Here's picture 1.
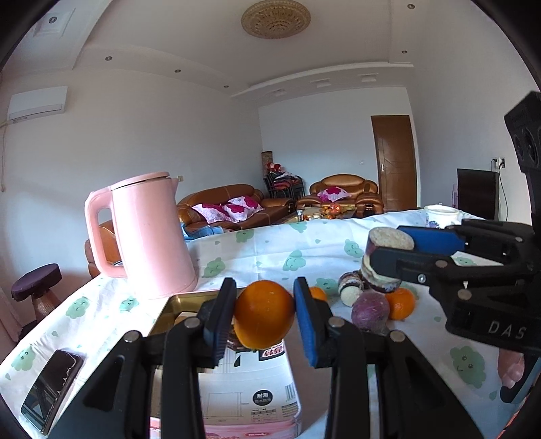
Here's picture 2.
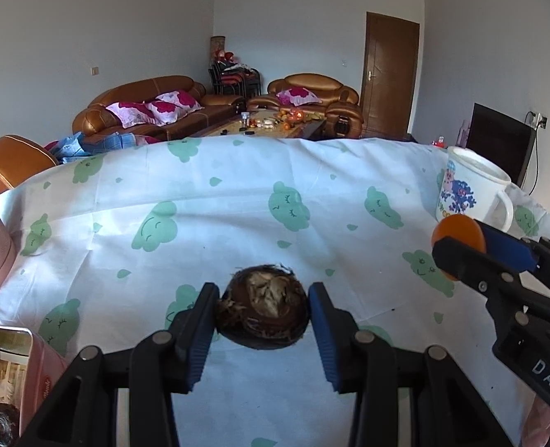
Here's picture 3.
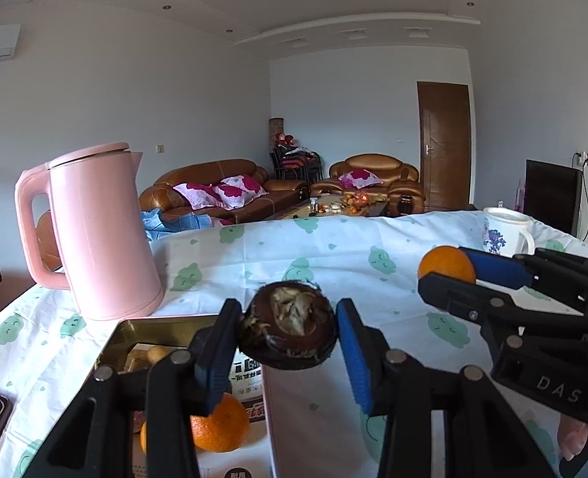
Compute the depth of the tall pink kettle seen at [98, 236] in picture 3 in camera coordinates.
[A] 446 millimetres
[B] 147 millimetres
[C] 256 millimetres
[C]

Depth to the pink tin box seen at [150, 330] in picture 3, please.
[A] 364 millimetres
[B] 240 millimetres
[B]

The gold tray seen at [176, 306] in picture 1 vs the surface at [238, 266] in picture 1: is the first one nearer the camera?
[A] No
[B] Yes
[B]

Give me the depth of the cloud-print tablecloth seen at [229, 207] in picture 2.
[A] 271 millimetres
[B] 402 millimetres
[A]

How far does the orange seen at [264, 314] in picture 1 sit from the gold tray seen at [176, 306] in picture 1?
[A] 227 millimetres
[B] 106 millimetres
[A]

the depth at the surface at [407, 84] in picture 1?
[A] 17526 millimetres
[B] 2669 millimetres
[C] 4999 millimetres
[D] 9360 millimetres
[B]

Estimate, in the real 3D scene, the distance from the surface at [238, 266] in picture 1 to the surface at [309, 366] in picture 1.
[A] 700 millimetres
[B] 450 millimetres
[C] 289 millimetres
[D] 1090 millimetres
[C]

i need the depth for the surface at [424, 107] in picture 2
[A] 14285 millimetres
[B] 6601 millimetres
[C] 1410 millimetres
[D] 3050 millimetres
[D]

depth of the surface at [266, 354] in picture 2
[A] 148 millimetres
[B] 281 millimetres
[A]

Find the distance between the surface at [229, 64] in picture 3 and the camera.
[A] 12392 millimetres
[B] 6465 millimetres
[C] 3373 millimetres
[C]

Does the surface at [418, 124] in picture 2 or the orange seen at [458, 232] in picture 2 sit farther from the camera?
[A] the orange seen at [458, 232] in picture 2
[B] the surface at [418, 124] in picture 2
[B]

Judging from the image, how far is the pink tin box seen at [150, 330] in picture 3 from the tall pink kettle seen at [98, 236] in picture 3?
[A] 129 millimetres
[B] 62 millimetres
[A]

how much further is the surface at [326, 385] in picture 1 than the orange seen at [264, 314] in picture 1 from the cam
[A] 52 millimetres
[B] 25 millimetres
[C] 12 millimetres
[A]

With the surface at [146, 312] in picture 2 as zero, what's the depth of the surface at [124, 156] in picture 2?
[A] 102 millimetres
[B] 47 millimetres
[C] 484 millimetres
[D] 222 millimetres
[A]

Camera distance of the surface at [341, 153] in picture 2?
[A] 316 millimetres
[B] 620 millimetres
[A]

